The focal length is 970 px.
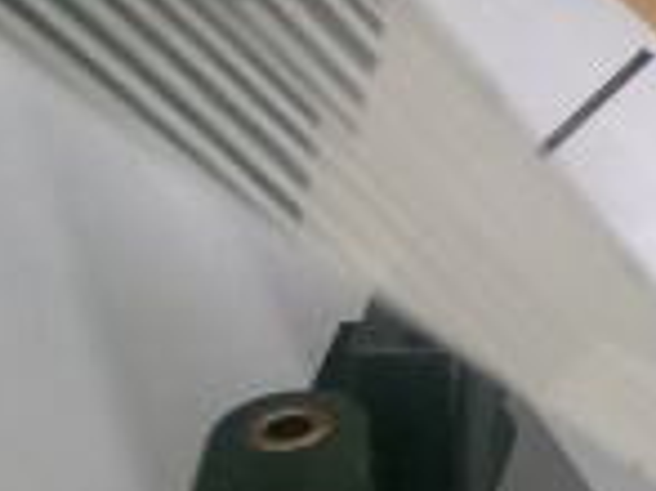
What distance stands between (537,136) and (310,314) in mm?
160

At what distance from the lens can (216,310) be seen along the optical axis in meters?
0.295

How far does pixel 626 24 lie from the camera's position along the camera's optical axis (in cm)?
53.1

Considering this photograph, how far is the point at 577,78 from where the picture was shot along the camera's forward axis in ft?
1.521

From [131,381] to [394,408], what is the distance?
0.656ft

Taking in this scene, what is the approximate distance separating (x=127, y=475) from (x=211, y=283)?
0.238ft

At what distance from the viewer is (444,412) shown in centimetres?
7.7

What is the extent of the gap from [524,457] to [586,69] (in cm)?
26.8

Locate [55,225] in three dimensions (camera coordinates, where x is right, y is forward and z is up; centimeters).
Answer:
(-7.7, 31.3, 0.6)

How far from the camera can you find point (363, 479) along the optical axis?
0.212ft

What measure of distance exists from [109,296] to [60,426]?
0.157 feet

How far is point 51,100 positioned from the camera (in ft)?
1.197

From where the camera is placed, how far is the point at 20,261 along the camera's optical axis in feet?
0.978

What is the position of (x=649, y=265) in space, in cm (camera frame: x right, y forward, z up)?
(11.9, 34.9, -0.8)

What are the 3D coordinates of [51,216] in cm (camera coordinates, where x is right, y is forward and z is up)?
(-7.9, 31.6, 0.9)

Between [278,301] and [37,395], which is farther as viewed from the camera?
[278,301]

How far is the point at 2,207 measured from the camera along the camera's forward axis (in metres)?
0.315

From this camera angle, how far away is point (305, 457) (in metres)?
0.067
